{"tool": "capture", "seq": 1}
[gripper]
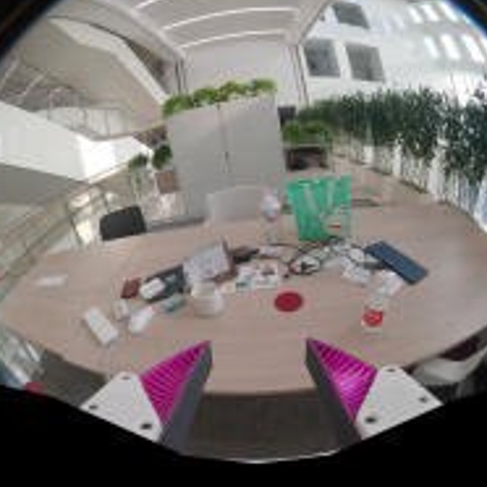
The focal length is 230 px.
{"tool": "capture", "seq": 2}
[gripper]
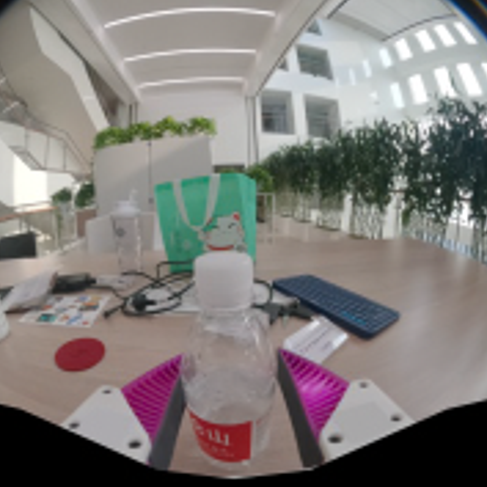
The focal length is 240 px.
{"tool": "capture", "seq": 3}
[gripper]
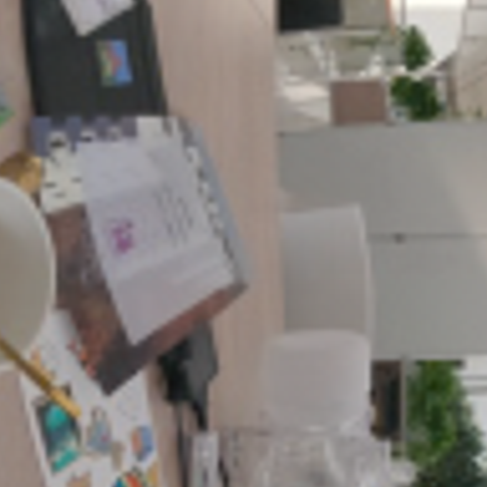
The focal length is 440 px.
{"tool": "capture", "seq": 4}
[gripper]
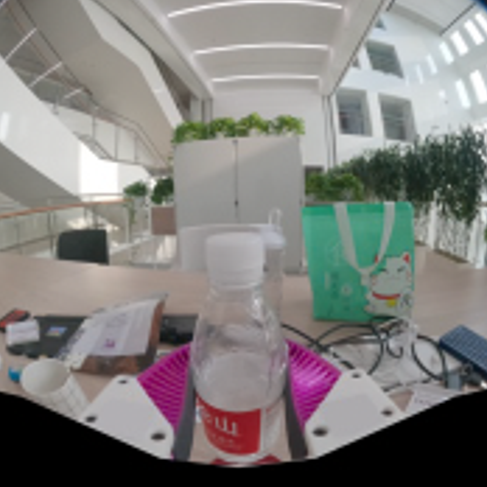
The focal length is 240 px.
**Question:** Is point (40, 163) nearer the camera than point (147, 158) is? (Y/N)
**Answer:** Y.

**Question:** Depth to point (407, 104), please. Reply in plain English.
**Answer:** 4.44 m from the camera.

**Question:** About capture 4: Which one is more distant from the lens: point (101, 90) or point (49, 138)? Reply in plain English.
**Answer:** Point (101, 90) lies farther out.

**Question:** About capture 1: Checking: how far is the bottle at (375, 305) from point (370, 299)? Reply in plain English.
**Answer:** About 0.02 m, straight-line.

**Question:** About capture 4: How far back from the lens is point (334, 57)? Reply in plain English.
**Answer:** Close to 3.97 m.

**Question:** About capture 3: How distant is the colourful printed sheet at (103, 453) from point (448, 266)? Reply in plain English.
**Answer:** Approximately 2.53 m.

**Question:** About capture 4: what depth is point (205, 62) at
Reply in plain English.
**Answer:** Close to 5.11 m.

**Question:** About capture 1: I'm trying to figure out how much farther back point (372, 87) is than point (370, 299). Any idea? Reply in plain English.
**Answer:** Depth difference is 3.97 m.

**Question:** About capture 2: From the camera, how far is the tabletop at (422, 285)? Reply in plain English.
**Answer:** 0.51 m, roughly.

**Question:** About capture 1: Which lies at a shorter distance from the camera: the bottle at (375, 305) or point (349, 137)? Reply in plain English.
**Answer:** Looks like the bottle at (375, 305).

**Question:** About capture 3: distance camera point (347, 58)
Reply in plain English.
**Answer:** Around 3.00 m.

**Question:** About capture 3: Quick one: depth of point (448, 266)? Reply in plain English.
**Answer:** That's 2.46 m.

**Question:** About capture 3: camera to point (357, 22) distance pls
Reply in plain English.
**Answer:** Maybe 4.21 m.

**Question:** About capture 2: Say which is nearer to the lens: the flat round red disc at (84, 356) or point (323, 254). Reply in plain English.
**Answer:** Pretty sure it's the flat round red disc at (84, 356).

